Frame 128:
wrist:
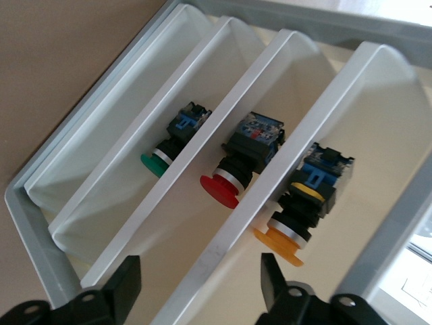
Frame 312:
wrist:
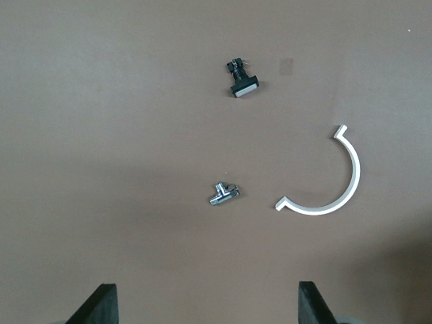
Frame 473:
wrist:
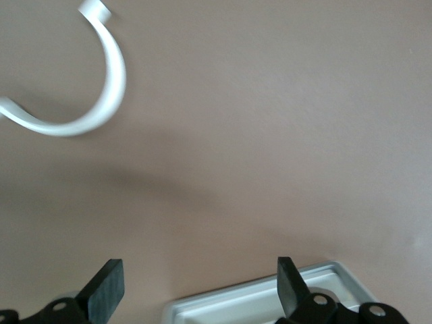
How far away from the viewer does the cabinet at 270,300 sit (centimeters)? 40.6
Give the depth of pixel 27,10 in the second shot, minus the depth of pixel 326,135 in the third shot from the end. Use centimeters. 43.5
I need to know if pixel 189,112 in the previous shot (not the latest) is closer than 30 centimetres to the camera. No
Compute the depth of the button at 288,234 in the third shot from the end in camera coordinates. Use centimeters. 17.0
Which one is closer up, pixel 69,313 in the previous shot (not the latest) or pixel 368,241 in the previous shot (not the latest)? pixel 368,241 in the previous shot (not the latest)
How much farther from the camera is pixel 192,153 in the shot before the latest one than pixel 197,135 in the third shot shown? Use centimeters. 23.5
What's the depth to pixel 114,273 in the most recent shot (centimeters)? 13.7
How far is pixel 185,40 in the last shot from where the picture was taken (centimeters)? 33.1
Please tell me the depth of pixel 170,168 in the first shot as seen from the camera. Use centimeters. 19.4
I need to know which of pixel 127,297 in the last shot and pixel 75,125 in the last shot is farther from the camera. pixel 127,297 in the last shot
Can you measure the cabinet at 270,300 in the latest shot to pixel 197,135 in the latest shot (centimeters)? 27.9
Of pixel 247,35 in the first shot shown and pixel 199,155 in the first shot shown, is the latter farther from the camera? No
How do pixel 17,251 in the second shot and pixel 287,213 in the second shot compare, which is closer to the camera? pixel 287,213 in the second shot
